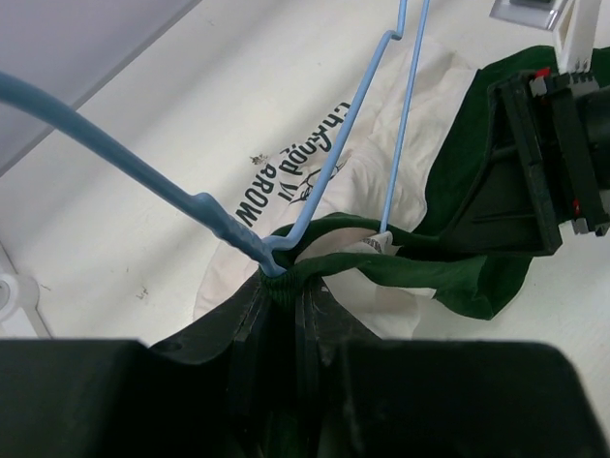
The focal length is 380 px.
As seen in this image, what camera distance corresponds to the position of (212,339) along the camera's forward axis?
7.7cm

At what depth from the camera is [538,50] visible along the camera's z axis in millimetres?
367

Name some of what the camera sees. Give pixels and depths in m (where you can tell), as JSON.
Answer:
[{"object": "hanger", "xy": [214, 213]}, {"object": "t-shirt", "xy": [355, 195], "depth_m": 0.276}]

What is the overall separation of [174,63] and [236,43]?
0.09 meters

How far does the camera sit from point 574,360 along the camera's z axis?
31.4 cm

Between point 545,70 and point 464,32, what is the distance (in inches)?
10.95

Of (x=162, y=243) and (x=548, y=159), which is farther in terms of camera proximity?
(x=162, y=243)

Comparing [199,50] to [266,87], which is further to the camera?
[199,50]

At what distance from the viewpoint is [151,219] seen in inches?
17.38

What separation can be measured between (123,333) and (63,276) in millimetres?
113

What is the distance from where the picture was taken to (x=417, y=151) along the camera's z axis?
0.36m

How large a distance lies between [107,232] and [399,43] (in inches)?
16.21

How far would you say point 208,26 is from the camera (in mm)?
516

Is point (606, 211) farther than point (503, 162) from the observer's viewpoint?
No

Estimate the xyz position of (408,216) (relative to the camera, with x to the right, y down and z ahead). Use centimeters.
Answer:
(8.9, -1.1, 32.7)

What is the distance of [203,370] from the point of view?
0.148 feet

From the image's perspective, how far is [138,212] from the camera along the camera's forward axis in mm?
448

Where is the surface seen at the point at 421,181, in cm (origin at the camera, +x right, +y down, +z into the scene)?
(10.9, -4.4, 35.4)
